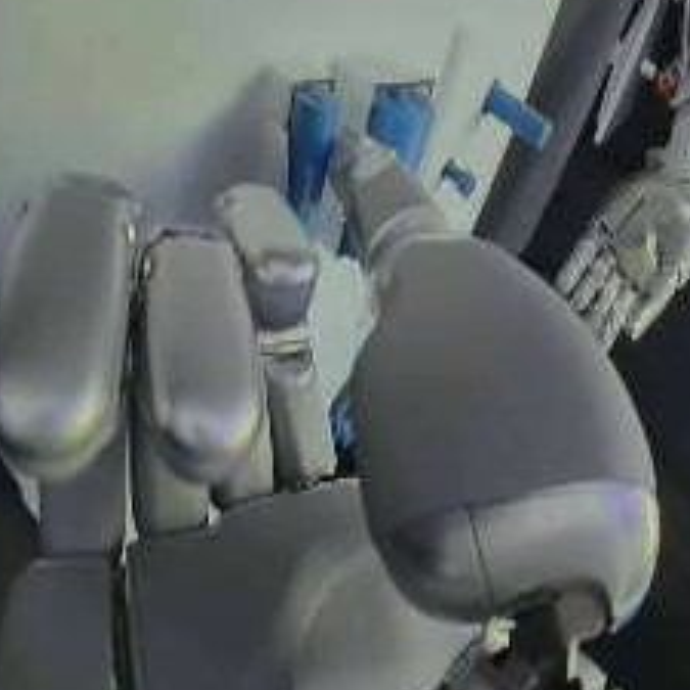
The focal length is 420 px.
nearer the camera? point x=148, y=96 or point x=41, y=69 Point x=41, y=69.
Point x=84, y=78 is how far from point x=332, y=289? About 16.3 centimetres.
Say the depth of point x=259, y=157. About 13.8 centimetres.
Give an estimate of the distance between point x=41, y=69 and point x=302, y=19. About 8.1 centimetres.
